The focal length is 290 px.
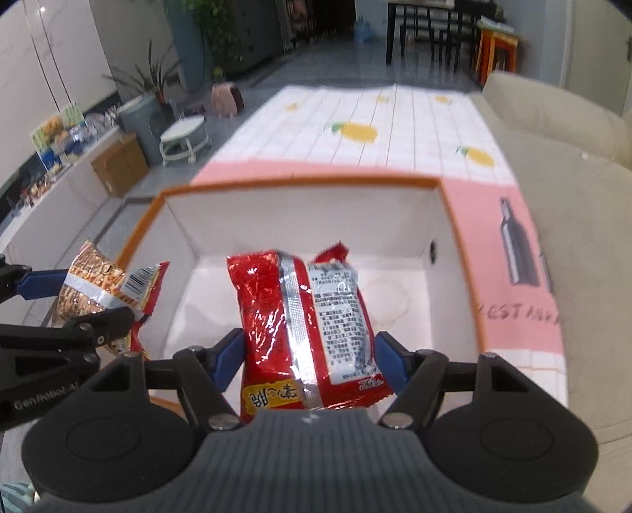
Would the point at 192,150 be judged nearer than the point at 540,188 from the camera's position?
No

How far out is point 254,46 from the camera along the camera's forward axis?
8.068ft

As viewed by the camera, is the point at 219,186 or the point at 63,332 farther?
the point at 219,186

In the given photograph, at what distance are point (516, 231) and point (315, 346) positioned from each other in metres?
0.36

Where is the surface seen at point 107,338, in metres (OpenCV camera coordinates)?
(-0.106, 0.037, 0.124)

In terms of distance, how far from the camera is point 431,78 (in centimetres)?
213.6

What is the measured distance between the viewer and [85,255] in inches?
6.23

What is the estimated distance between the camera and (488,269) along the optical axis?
12.29 inches

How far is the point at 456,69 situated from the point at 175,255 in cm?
330.4

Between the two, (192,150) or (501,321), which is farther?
(192,150)

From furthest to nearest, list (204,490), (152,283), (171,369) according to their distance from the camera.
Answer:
1. (152,283)
2. (171,369)
3. (204,490)

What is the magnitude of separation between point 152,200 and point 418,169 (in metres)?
1.24

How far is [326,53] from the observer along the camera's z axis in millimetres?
3009

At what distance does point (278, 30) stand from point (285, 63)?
638 millimetres

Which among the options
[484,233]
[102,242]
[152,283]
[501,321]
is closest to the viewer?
[152,283]

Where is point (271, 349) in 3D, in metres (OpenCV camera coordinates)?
(-0.018, 0.038, 0.133)

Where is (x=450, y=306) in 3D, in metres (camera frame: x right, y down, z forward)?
(0.112, 0.031, 0.218)

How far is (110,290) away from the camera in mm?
150

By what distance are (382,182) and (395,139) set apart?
33.0cm

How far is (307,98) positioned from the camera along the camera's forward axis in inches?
28.64

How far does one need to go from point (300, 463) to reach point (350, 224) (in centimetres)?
27.5

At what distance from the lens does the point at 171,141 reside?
1346 mm

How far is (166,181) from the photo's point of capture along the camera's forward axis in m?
1.34
